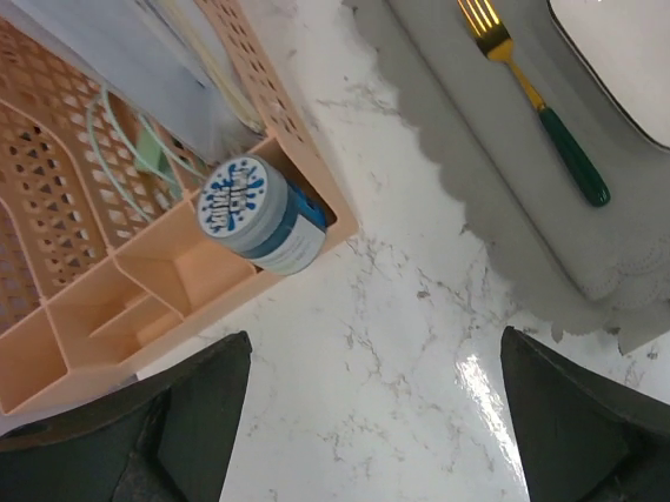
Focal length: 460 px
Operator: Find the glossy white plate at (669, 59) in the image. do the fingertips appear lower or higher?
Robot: lower
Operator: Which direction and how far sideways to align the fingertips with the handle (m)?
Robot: 0.150 m to the right
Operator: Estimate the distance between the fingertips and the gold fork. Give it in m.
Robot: about 0.299 m
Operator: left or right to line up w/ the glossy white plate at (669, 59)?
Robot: right
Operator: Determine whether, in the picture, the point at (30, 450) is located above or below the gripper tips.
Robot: below
